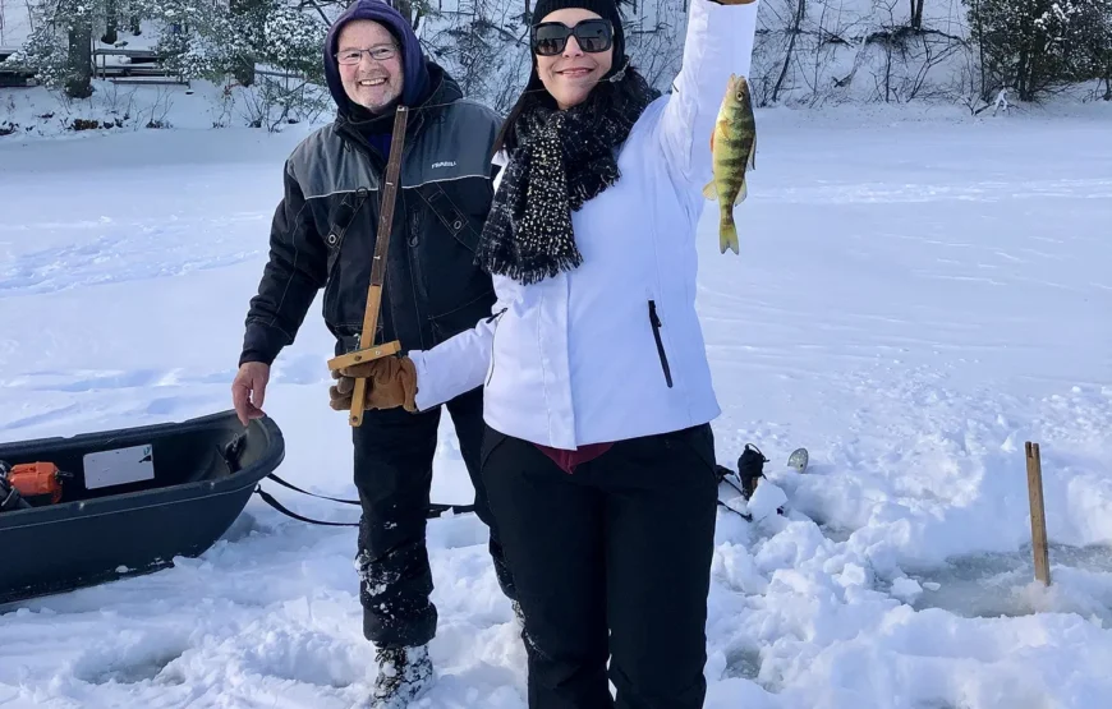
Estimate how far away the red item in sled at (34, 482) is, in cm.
331.2
